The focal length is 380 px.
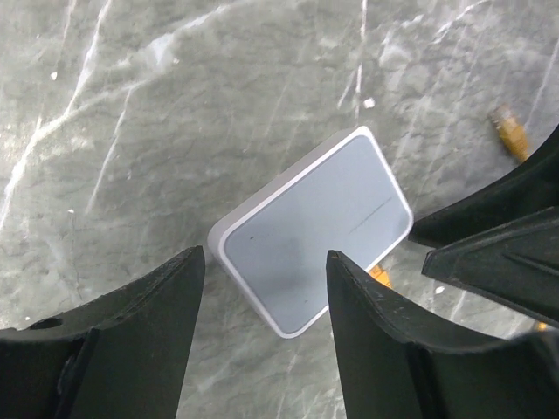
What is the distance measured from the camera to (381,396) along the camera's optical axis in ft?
0.235

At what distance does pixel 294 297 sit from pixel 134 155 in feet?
0.342

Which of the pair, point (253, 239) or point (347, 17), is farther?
point (347, 17)

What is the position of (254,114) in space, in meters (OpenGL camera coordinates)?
(-0.013, 0.049, -0.197)

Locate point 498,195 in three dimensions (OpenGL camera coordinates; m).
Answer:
(0.127, 0.008, -0.217)

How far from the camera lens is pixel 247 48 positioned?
0.192 metres

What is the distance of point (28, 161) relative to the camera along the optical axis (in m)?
0.157

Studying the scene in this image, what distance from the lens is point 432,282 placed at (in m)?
0.265

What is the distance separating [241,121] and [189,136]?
28mm

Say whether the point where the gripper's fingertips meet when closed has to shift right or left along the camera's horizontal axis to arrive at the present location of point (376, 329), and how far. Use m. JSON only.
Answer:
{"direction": "right", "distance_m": 0.026}

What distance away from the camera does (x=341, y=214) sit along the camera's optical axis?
19.8cm

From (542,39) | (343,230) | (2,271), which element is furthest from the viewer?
(542,39)

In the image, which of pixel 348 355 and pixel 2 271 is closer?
pixel 348 355

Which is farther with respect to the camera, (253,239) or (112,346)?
(253,239)

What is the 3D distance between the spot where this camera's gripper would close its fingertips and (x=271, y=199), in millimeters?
41

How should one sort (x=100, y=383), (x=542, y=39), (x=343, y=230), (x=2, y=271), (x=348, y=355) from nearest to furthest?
(x=100, y=383) < (x=348, y=355) < (x=2, y=271) < (x=343, y=230) < (x=542, y=39)

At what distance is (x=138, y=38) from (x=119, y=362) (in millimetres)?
149

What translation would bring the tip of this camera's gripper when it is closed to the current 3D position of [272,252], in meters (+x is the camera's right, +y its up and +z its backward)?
(0.003, -0.003, -0.036)

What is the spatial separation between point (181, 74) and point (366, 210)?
0.117 meters

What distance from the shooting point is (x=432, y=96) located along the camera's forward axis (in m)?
0.248

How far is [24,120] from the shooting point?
155 millimetres

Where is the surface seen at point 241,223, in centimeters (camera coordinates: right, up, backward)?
(-1.8, -0.6, -17.8)

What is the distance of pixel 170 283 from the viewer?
0.105m

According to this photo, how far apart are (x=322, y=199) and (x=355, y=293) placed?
0.328 feet

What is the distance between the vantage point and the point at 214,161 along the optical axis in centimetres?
19.1

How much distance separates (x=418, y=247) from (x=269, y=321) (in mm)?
124

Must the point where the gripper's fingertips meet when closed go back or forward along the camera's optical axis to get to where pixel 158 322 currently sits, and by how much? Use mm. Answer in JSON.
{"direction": "back", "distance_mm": 54}
